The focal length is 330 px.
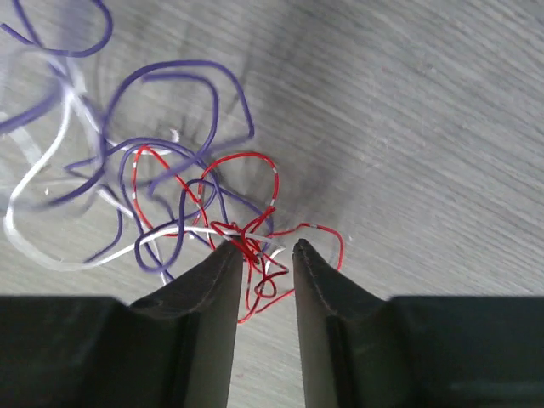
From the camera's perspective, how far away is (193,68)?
132 mm

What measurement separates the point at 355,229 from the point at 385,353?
12.7 cm

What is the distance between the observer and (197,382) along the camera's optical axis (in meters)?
0.068

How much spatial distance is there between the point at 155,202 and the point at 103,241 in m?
0.047

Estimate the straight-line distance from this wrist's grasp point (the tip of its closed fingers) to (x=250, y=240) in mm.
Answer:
23

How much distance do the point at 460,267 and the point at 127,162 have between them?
17.2 centimetres

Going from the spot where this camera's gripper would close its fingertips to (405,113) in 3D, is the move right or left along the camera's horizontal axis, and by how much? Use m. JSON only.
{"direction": "right", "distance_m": 0.055}

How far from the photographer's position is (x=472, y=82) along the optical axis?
0.121 meters

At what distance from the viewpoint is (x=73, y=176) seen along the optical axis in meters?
0.168

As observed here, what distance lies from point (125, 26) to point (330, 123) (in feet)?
0.290

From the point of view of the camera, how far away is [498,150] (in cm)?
13.3

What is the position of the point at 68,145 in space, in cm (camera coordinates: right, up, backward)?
(-9.9, 2.8, -15.9)

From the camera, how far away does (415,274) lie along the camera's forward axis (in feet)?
0.564

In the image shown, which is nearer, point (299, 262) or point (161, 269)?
point (299, 262)

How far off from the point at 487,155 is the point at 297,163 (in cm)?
7.8

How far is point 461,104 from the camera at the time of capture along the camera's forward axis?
126mm

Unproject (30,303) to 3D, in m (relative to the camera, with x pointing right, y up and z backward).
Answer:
(-0.025, -0.010, -0.034)

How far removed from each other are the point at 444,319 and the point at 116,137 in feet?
0.510

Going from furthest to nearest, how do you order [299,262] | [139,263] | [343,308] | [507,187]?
[139,263]
[507,187]
[299,262]
[343,308]

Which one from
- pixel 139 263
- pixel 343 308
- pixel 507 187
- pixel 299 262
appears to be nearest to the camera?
pixel 343 308

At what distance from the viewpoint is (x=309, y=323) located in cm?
8.0

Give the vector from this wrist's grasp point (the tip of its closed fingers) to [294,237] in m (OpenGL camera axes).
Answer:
(0.014, 0.001, -0.020)

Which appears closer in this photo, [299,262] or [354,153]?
[299,262]

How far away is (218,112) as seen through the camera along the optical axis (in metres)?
0.140

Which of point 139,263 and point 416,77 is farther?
point 139,263

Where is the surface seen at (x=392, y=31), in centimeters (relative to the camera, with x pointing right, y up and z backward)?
(4.2, 6.1, -11.6)

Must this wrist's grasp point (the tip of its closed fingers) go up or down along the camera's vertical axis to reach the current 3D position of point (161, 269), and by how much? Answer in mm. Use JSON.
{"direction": "down", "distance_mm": 20}
